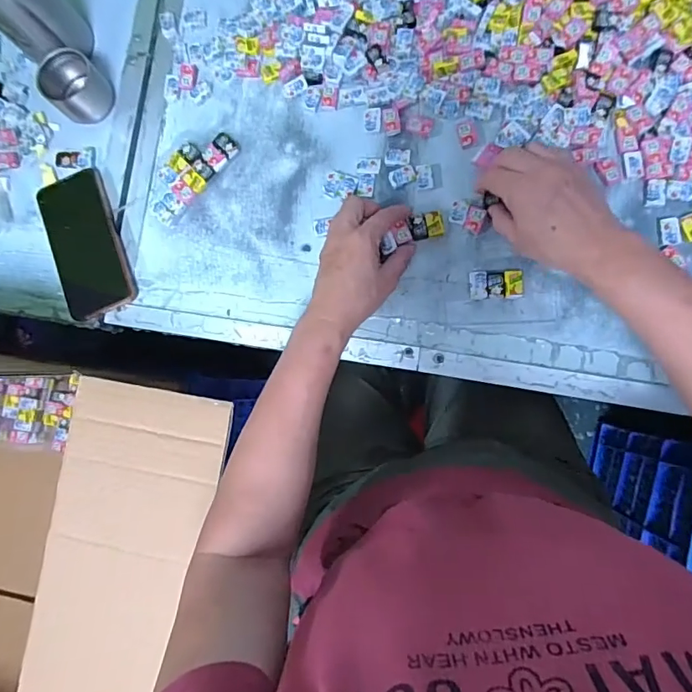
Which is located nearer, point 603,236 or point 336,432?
point 603,236

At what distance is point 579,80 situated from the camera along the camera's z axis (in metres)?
0.477

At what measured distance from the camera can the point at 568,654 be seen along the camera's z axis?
0.742 ft

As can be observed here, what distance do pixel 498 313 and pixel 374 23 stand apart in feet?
1.089

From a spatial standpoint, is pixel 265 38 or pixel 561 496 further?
pixel 265 38

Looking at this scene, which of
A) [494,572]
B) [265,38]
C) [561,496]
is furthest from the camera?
[265,38]

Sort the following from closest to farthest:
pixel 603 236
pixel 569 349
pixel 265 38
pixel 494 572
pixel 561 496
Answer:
1. pixel 494 572
2. pixel 603 236
3. pixel 561 496
4. pixel 569 349
5. pixel 265 38

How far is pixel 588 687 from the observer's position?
21.1cm

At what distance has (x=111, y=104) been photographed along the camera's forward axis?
56.3 cm

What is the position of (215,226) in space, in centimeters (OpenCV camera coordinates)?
(-14.7, -13.5, 54.2)

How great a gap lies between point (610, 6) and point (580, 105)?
0.332 feet

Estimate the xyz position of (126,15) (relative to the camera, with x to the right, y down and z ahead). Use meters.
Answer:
(-0.263, -0.397, 0.576)

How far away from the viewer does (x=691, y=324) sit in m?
0.350

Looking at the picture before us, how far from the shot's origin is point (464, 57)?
0.498 m

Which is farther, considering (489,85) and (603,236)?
(489,85)

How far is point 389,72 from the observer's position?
1.672 ft

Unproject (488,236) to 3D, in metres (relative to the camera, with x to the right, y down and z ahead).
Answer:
(0.147, -0.113, 0.496)

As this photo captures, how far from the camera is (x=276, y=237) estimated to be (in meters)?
0.531

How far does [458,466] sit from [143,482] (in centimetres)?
32.0

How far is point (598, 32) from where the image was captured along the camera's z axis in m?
0.478

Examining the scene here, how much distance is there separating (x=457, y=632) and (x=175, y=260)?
1.507 ft

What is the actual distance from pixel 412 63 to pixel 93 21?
38.8 centimetres

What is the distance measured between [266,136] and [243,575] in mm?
447
